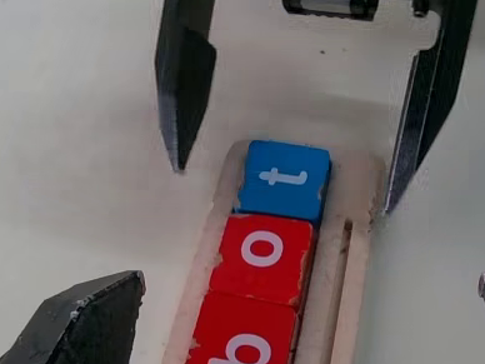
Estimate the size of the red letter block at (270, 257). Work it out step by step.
Actual span ≈ 3.1 cm
Endpoints: (220, 248), (307, 265)
Apparent span = √((307 - 220)² + (265 - 248)²) = 89 px
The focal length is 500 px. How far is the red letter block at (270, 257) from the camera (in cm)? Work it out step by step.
Distance = focal length · actual span / apparent span = 500 · 3.1 / 89 = 17.4 cm
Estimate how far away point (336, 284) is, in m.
0.171
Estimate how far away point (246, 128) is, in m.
0.209
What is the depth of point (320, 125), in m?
0.207
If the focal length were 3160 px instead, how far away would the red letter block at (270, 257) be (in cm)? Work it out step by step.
Distance = focal length · actual span / apparent span = 3160 · 3.1 / 89 = 110.1 cm
